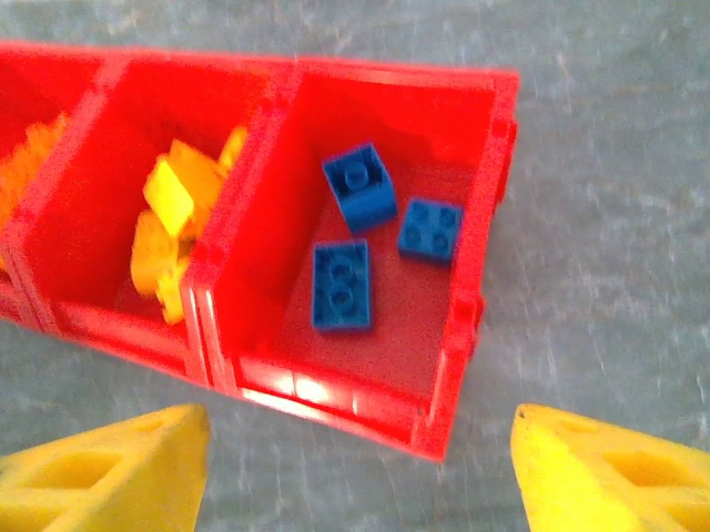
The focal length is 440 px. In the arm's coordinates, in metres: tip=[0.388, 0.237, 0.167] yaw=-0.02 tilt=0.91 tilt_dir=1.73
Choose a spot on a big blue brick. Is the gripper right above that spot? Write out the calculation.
Big blue brick: pixel (433, 222)
Going straight down, the gripper lands at: (415, 444)
Error right in the image ~ 0.015 m
Error up in the image ~ 0.118 m
Image right, in the arm's axes = (cos(yaw), sin(yaw)) = (cos(-0.02), sin(-0.02)) = (1.000, -0.020)
Image up, in the arm's axes = (-sin(yaw), cos(yaw)) = (0.020, 1.000)
Move = error right * image right + error up * image up = 0.015 * (1.000, -0.020) + 0.118 * (0.020, 1.000) = (0.017, 0.118) m
Target = tip + move = (0.388, 0.237) + (0.017, 0.118) = (0.405, 0.355) m
Distance to move = sqrt(0.017**2 + 0.118**2) = 0.119 m
Lined up (within 0.02 m)? 0.119 >= 0.02, so no
